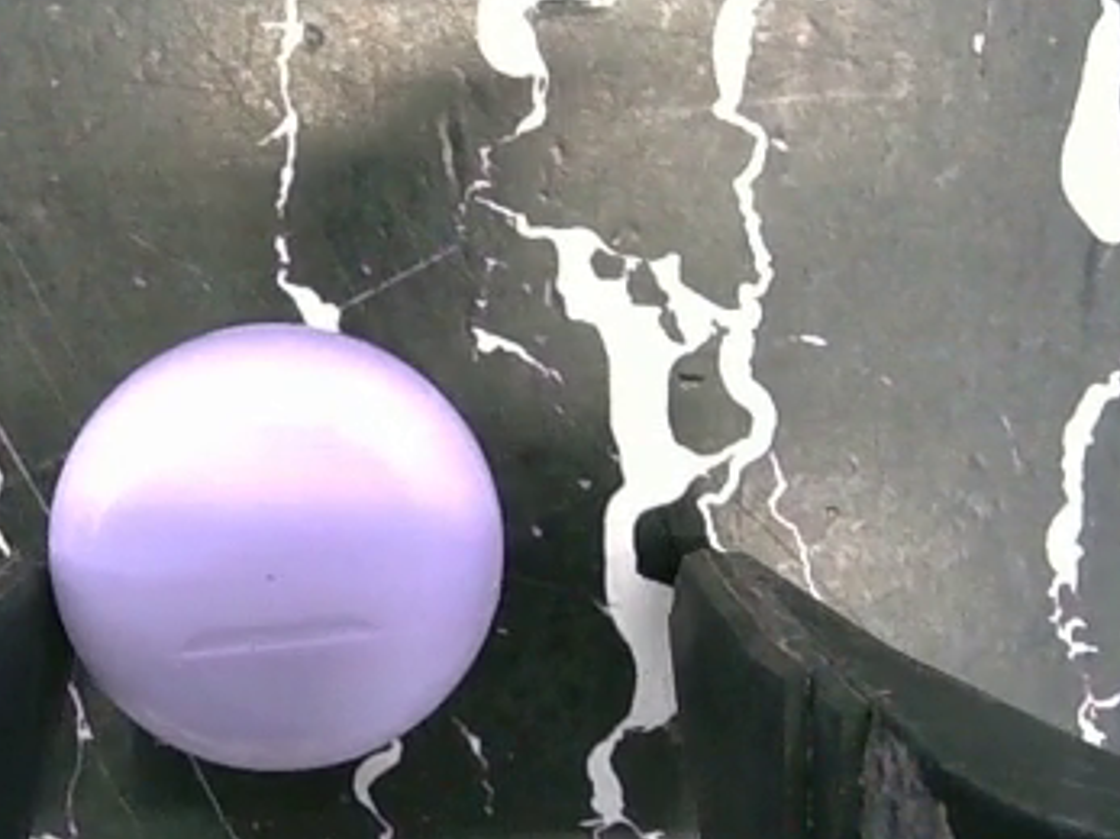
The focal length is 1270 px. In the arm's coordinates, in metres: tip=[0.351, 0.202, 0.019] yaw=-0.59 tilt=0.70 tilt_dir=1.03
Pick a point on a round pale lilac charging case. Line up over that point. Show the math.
Round pale lilac charging case: pixel (279, 524)
Going straight down, the gripper lands at: (372, 574)
Gap right in the image ≈ -0.009 m
Gap up in the image ≈ 0.010 m
Image right, in the arm's axes = (cos(yaw), sin(yaw)) = (cos(-0.59), sin(-0.59)) = (0.831, -0.556)
Image up, in the arm's axes = (-sin(yaw), cos(yaw)) = (0.556, 0.831)
Move = gap right · image right + gap up · image up = -0.009 · (0.831, -0.556) + 0.010 · (0.556, 0.831) = (-0.002, 0.013) m
New position = tip + move = (0.351, 0.202) + (-0.002, 0.013) = (0.349, 0.215) m
Distance to move = √((-0.002)² + 0.013²) = 0.013 m
Lined up to begin with (within 0.02 m)? 0.013 < 0.02, so yes
